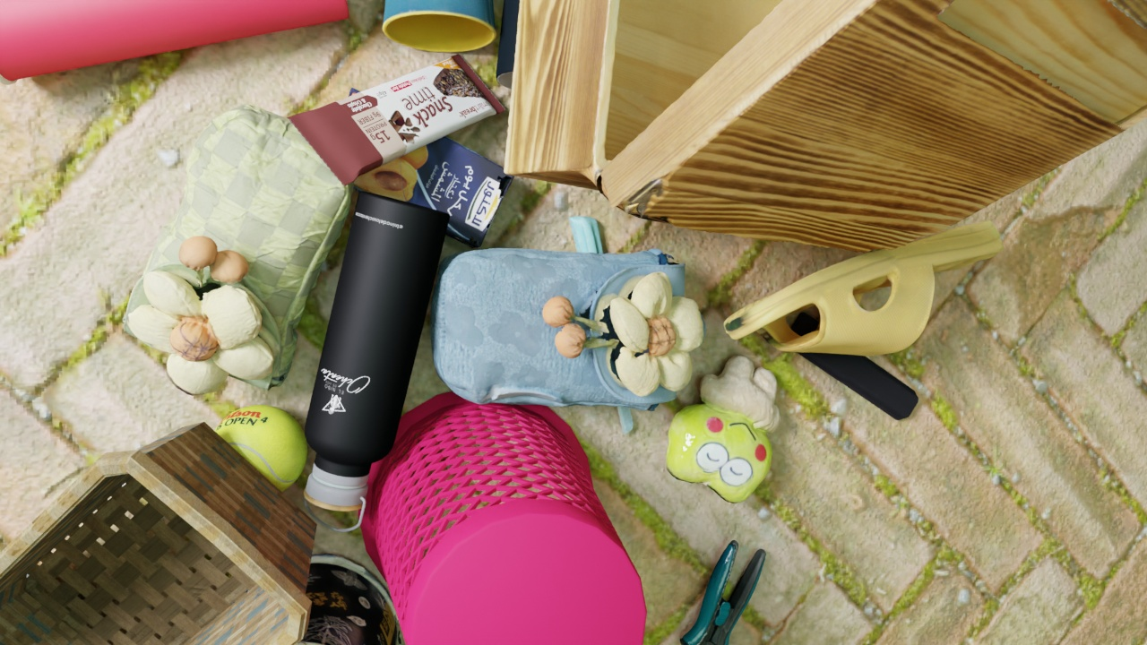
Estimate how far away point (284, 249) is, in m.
0.47
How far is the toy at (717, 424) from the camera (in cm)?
66.6
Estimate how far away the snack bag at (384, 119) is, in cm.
55.9
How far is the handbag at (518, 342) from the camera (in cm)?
58.1
